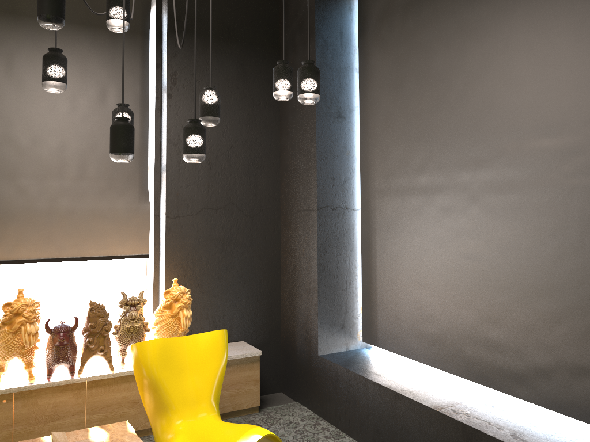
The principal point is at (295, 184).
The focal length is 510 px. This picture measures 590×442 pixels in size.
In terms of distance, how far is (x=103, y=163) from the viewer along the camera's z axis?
4.38 m

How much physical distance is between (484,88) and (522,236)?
3.23ft

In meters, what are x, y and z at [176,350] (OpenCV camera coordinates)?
(-0.78, 1.08, 3.32)

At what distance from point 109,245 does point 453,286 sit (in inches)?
111

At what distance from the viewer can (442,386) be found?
136 inches

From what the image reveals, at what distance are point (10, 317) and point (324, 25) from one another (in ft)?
10.9

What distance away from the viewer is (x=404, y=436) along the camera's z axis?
3.29 m

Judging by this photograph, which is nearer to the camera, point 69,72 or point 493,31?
point 493,31

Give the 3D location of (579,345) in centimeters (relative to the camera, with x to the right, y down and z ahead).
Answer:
(152, 86, 272)

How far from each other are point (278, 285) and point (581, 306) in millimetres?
2742

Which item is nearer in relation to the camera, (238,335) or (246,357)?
(246,357)

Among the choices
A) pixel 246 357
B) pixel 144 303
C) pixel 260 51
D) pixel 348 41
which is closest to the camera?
pixel 144 303

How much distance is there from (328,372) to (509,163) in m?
2.18

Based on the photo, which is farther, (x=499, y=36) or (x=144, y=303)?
(x=144, y=303)

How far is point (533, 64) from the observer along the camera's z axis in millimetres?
3009

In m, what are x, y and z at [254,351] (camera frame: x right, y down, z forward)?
(-0.34, 1.40, 4.27)

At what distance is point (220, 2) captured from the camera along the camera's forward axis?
4.74 metres

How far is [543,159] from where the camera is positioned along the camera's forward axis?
2938mm

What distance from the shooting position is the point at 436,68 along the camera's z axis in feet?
12.2

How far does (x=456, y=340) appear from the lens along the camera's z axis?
3.48 metres

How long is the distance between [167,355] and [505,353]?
2.11 m

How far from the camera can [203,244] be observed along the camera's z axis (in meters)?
4.53

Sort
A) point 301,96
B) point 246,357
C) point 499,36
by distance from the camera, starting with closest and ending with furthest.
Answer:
point 499,36 → point 246,357 → point 301,96
